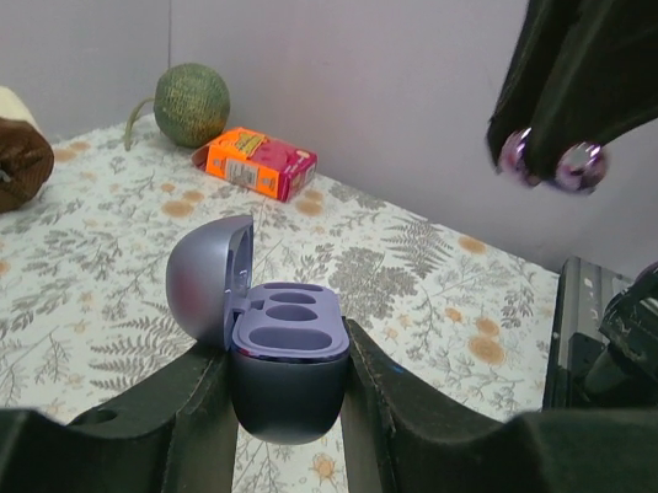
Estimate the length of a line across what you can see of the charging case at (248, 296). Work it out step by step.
True size ≈ 5.4 cm
Endpoints: (204, 225), (330, 427)
Size in the image = √((330 − 204)² + (427 − 225)²) = 238 px
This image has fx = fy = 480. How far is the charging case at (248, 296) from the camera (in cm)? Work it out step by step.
Distance from the camera = focal length × true size / size in the image = 480 × 5.4 / 238 = 10.9 cm
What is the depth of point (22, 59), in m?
0.63
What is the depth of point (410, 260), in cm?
62.8
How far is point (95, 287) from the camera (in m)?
0.48
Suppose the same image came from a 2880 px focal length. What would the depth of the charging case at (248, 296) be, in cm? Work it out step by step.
Distance from the camera = focal length × true size / size in the image = 2880 × 5.4 / 238 = 65.3 cm
